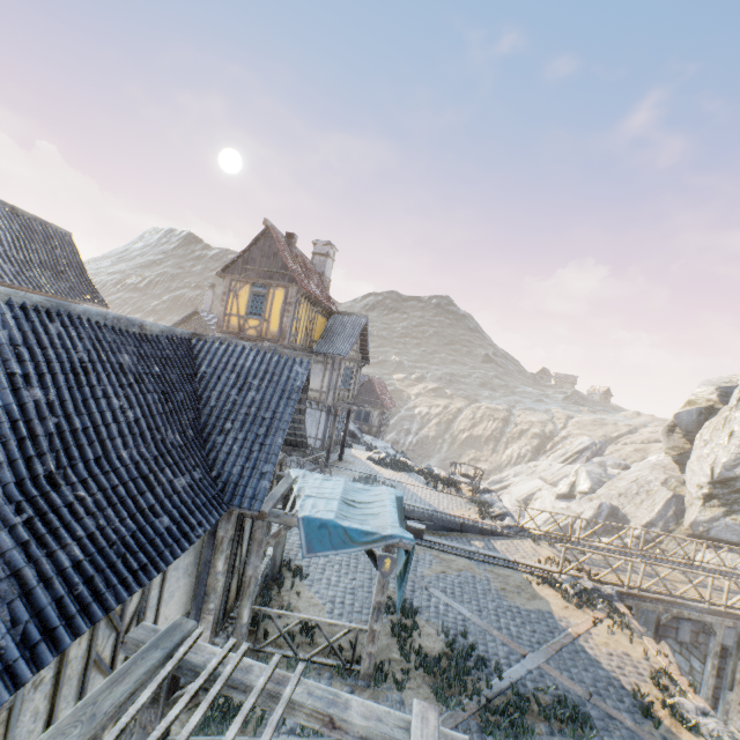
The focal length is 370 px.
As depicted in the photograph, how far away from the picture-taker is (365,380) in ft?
126

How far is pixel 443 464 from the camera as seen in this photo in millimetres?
59625

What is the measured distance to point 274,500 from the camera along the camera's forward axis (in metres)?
8.30

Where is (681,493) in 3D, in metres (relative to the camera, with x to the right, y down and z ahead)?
(27.42, 10.84, 32.56)

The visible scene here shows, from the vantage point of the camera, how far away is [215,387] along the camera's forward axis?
8.38m

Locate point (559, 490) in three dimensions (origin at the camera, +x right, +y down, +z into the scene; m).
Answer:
(21.49, 13.74, 42.06)

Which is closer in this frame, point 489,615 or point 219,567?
point 219,567

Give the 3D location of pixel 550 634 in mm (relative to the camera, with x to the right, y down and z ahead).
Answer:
(5124, 7481, 10477)

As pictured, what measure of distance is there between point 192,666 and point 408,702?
18.5 ft

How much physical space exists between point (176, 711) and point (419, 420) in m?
68.9

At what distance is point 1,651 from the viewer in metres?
2.82

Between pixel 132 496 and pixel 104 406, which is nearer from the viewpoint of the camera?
pixel 132 496

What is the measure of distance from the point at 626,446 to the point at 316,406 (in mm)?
55615

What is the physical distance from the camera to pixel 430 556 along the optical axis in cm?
1382

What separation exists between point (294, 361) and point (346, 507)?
3721mm

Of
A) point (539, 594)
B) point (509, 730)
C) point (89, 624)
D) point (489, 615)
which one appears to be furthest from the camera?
point (539, 594)

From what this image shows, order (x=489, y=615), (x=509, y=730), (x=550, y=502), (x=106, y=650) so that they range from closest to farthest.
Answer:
(x=106, y=650)
(x=509, y=730)
(x=489, y=615)
(x=550, y=502)

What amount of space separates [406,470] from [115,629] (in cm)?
2215

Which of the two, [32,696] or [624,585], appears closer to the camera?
[32,696]

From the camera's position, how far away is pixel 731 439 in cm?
2714

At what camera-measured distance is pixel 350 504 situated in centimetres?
902

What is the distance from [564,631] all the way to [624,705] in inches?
90.3

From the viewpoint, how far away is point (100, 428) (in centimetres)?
507
